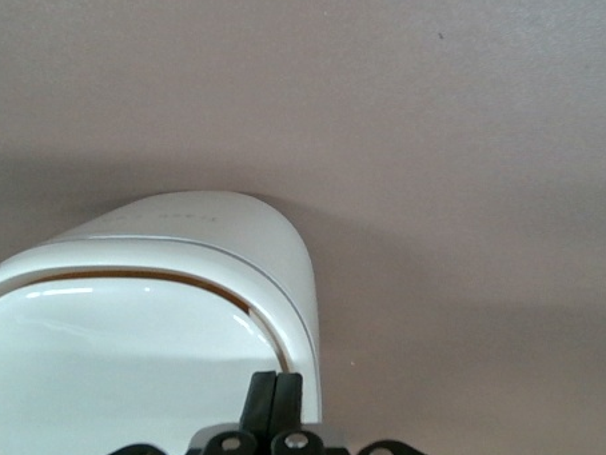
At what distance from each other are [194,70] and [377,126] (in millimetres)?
104

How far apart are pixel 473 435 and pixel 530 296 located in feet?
0.319

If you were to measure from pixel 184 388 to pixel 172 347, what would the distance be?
15mm

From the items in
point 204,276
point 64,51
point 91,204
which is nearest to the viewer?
point 204,276

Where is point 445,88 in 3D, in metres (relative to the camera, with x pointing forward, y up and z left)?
(0.273, 0.075, -0.077)

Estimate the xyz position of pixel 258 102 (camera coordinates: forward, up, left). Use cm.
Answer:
(27.9, 6.9, 2.4)

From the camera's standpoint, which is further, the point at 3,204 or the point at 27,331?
the point at 3,204

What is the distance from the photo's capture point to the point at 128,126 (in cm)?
28.6

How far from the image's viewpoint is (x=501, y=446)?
1.063 ft

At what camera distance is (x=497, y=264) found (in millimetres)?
295

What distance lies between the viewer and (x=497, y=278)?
297 mm

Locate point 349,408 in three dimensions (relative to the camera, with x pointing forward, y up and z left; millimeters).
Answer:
(322, -113, -29)

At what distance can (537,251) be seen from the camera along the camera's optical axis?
0.958 feet

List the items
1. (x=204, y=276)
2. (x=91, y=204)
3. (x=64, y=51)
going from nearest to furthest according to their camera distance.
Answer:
(x=204, y=276) < (x=64, y=51) < (x=91, y=204)

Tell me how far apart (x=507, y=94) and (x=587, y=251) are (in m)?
0.103

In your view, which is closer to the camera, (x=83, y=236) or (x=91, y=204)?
(x=83, y=236)

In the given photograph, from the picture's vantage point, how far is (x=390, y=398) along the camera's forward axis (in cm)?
32.0

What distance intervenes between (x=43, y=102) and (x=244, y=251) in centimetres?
17.7

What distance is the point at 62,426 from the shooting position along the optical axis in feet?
0.576

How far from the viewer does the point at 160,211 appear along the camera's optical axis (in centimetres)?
22.6

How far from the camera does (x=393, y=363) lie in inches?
12.35

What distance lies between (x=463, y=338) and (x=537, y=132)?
126 mm

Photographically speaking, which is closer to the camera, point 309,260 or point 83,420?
point 83,420
